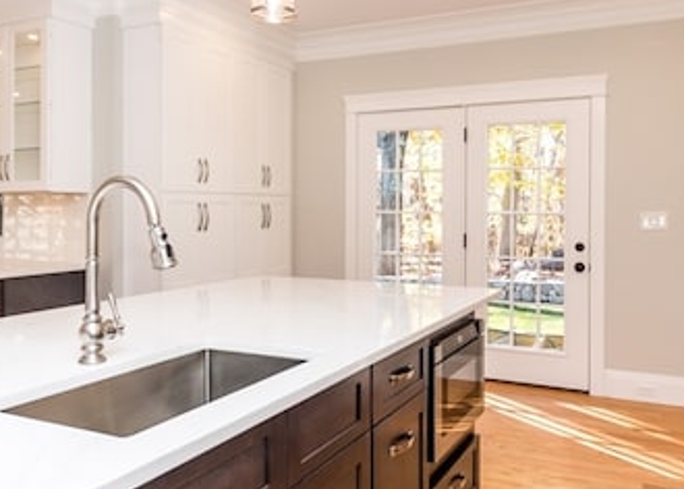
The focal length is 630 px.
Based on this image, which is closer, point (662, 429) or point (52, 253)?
point (662, 429)

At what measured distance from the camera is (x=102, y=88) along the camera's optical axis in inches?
162

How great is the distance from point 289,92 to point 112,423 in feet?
12.8

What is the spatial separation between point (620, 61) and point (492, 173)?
1130mm

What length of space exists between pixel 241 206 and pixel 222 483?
11.7 ft

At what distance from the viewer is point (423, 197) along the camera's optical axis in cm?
469

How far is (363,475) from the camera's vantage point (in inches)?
64.1

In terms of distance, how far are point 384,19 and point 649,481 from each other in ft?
11.1

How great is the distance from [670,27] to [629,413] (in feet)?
7.89

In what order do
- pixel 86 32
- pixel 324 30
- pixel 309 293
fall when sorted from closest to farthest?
1. pixel 309 293
2. pixel 86 32
3. pixel 324 30

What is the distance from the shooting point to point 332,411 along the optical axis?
147 cm

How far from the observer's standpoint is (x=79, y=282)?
13.6ft

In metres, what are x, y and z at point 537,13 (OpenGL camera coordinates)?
(1.35, 1.59, -4.09)

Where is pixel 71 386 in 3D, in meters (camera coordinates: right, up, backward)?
(-0.55, -0.29, -1.39)

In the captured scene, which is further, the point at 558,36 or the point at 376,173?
the point at 376,173

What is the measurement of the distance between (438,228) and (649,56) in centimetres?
186

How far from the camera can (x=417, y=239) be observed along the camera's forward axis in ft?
15.5

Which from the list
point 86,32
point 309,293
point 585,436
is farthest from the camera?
point 86,32

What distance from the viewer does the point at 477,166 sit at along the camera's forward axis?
174 inches

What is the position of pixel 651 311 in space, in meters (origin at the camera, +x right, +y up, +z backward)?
(1.98, -0.42, -3.89)

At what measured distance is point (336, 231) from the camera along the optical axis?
505 cm

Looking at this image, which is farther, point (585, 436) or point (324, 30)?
point (324, 30)

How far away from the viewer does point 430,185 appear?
4.65 meters
